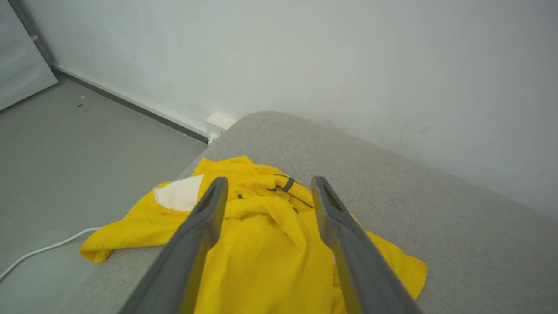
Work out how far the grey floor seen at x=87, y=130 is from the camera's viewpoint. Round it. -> 91 centimeters.
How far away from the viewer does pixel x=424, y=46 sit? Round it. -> 36 centimeters.
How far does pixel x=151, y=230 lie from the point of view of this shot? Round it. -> 22 centimeters.
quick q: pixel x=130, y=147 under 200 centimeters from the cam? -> Yep.
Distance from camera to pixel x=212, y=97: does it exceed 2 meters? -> Nope.
